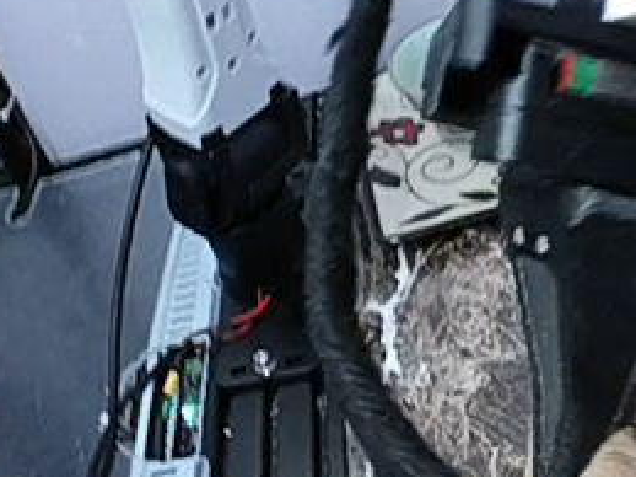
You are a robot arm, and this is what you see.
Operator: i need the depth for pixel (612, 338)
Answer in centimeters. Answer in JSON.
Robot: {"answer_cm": 14.0}
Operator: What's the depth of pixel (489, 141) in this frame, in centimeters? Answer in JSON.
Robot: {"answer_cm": 13.2}
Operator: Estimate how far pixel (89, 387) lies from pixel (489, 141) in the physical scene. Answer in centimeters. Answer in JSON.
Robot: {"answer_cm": 46.3}
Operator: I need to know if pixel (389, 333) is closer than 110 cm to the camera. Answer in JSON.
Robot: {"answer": true}
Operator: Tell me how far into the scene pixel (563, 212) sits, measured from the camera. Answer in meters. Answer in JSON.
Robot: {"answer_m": 0.136}
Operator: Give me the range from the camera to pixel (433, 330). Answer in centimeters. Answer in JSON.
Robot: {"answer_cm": 49.4}
